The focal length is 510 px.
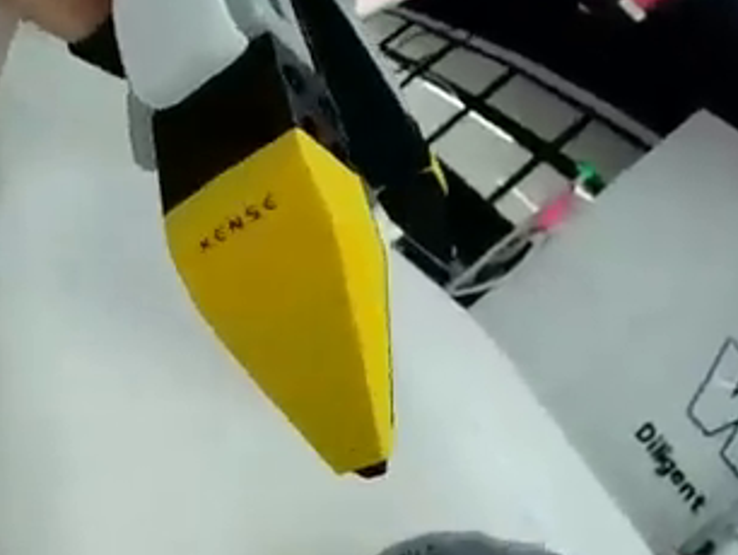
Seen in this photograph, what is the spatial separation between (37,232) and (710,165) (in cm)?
311.5

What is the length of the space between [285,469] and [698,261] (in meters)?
2.799

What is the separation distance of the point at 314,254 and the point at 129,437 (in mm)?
93

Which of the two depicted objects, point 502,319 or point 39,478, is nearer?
point 39,478

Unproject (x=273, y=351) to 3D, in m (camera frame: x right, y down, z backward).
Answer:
(-0.014, 0.011, -0.075)

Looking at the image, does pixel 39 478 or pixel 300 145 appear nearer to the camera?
pixel 300 145

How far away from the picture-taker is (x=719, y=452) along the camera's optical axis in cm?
196.2

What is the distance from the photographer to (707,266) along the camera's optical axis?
2.302 metres

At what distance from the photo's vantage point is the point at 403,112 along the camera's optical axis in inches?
7.38

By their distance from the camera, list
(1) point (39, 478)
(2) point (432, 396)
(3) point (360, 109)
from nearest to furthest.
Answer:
(1) point (39, 478) < (3) point (360, 109) < (2) point (432, 396)

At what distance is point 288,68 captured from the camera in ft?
0.251

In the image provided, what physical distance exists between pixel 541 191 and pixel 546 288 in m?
1.270

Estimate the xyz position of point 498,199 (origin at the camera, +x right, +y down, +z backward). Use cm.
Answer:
(98.0, -63.4, -387.6)

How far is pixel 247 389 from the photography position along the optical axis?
0.197 metres

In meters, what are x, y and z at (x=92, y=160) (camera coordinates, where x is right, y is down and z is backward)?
(-0.150, -0.072, -0.247)

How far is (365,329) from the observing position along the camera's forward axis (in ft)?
0.243

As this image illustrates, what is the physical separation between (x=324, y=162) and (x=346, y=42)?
0.115 metres

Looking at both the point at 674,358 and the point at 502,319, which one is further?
the point at 502,319

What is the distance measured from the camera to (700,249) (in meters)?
2.341

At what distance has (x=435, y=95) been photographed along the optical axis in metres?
4.744

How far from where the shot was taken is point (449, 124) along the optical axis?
176.52 inches

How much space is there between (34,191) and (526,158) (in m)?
4.061

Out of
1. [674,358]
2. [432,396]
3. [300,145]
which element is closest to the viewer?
[300,145]
